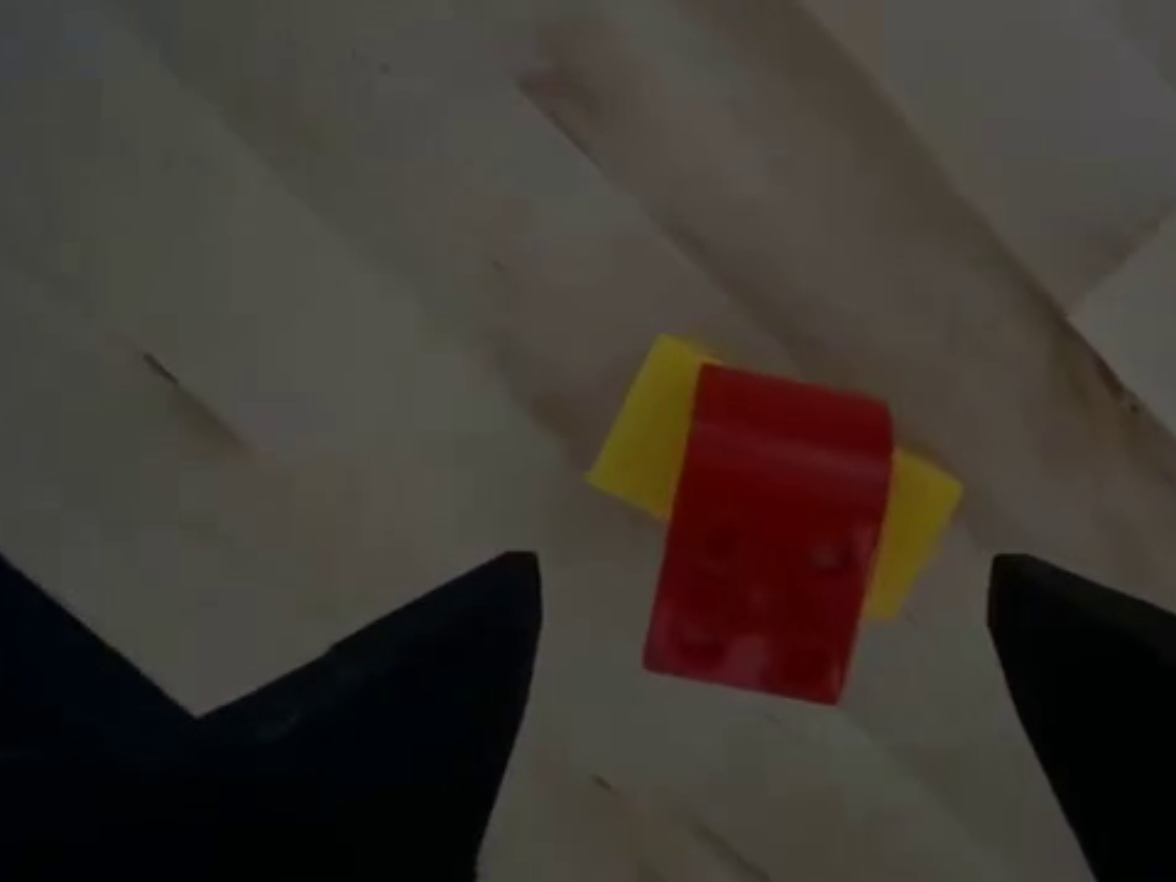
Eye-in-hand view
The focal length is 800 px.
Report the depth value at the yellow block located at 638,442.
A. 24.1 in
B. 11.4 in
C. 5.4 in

C

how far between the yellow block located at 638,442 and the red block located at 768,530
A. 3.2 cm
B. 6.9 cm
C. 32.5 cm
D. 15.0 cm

A

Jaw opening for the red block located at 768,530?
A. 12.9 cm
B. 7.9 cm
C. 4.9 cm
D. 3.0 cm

D

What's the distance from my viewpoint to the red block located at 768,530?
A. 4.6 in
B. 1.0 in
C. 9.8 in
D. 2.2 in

A

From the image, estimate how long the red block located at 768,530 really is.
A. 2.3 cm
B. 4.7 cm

B

